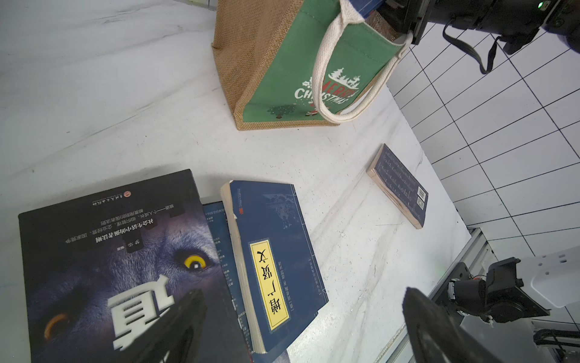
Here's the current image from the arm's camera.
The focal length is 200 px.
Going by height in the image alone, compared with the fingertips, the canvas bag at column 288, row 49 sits higher.
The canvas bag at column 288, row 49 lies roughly 24.8 centimetres from the fingertips.
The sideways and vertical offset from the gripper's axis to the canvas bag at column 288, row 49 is 1.3 centimetres left and 11.1 centimetres up.
